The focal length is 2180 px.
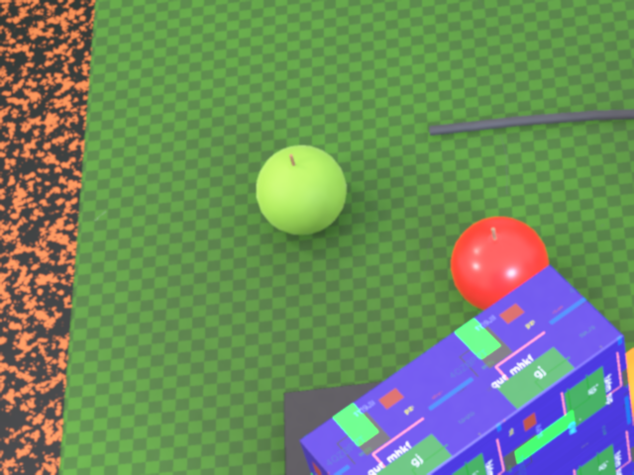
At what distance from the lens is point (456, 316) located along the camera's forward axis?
4.618 feet

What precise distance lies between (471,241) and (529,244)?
3.7 cm

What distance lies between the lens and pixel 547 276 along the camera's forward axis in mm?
1143

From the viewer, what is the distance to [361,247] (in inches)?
57.21

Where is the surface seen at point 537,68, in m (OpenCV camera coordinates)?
(0.154, -0.118, 1.518)

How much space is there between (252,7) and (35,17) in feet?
3.662

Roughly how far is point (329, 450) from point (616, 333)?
0.159 meters

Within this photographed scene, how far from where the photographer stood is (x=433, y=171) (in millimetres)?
1481

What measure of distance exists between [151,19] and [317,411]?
1.288ft

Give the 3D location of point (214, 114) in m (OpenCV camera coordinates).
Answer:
(-0.073, -0.088, 1.546)

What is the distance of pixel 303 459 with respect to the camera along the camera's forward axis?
1335 millimetres

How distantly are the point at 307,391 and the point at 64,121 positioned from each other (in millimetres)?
1254

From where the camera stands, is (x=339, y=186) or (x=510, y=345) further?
(x=339, y=186)

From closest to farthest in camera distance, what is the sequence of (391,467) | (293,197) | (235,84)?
(391,467)
(293,197)
(235,84)

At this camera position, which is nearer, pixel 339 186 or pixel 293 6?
pixel 339 186

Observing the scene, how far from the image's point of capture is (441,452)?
1091 millimetres

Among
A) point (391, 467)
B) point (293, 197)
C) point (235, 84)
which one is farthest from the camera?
point (235, 84)

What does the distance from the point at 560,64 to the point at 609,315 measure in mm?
214

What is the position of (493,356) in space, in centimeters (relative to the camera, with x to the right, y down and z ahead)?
(9.1, 6.1, 112.0)

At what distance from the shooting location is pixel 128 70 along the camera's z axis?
158.5 cm

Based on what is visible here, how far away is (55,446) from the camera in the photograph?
7.521 feet

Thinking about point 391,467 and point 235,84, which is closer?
point 391,467

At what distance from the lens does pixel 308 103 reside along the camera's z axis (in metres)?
1.536
